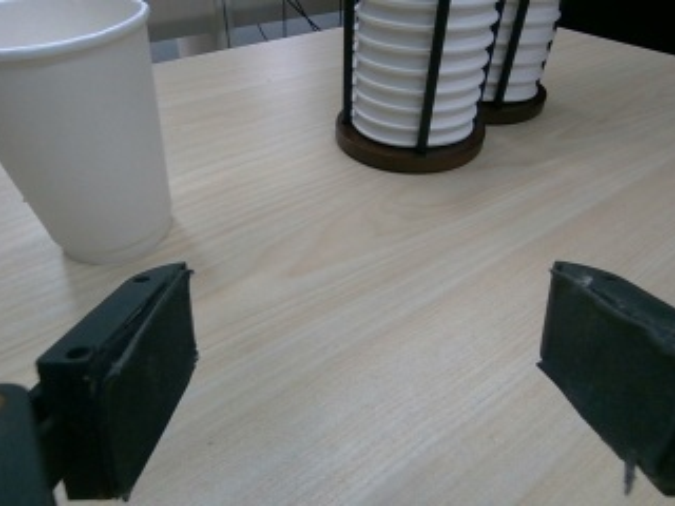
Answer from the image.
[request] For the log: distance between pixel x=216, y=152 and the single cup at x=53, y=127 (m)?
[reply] The distance is about 0.148 m.
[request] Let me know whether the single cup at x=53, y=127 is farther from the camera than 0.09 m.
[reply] Yes.
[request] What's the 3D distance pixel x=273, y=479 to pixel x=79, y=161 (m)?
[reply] Around 0.148 m, point to point.
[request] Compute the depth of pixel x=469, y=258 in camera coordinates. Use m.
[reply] The depth is 0.237 m.
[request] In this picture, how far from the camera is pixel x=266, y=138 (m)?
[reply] Pixel x=266, y=138 sits about 0.339 m away.
